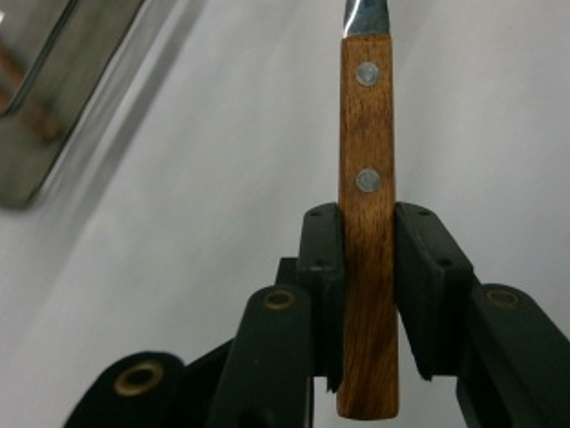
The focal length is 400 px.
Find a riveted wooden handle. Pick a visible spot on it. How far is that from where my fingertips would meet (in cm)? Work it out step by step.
Where the fingertips would meet: pixel (367, 235), depth ~ 11.4 cm
Riveted wooden handle: pixel (368, 395), depth ~ 8.5 cm
Ahead = object depth - fingertip depth = 8.5 - 11.4 = -2.9 cm
Right of the fingertips ~ -0.2 cm
Down from the fingertips ~ 3.3 cm
Distance = sqrt(ahead**2 + right**2 + down**2) = sqrt((-2.9)**2 + (-0.2)**2 + 3.3**2) = 4.4 cm
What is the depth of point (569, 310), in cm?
14.9
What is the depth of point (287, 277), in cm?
7.9
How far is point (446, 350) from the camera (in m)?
0.070
